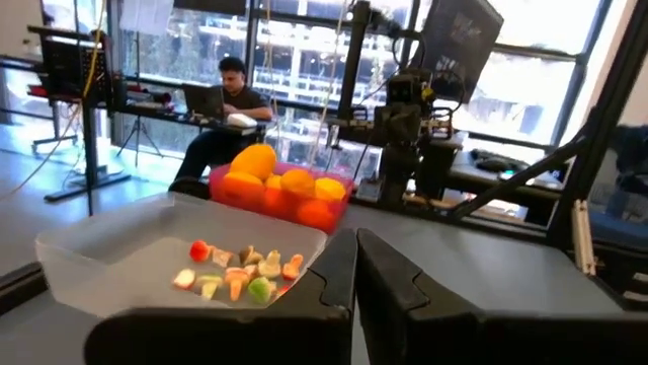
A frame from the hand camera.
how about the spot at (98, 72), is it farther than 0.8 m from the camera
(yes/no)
Yes
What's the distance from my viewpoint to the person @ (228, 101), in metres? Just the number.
2.52
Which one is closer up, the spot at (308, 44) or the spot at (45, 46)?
spot at (45, 46)
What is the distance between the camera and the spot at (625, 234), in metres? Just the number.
0.74
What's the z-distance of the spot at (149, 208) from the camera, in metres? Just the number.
0.45
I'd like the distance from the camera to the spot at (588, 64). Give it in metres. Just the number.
3.02
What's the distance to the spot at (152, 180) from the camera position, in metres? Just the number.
3.14
